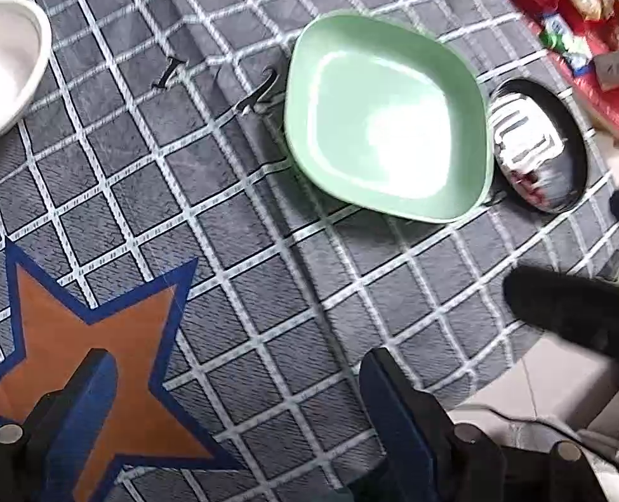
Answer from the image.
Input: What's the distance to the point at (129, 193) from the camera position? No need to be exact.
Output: Around 9 in.
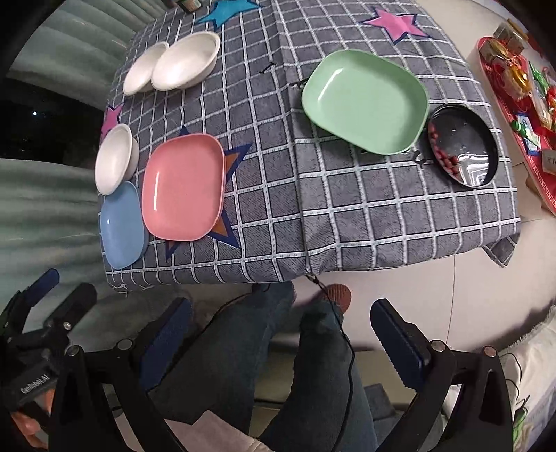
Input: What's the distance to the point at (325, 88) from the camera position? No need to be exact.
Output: Around 8 in.
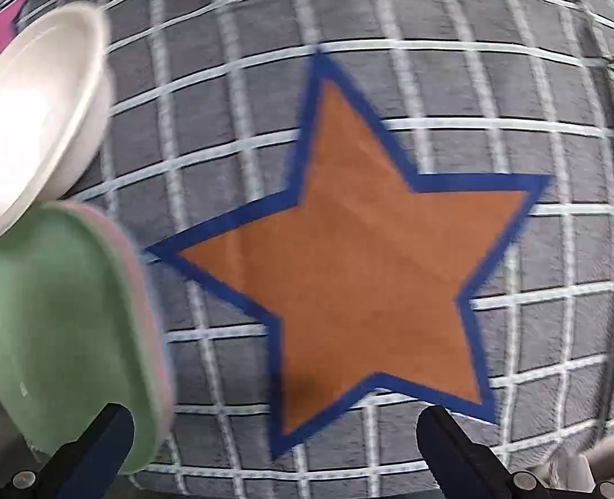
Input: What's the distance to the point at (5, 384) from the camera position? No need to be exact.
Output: Around 6 in.
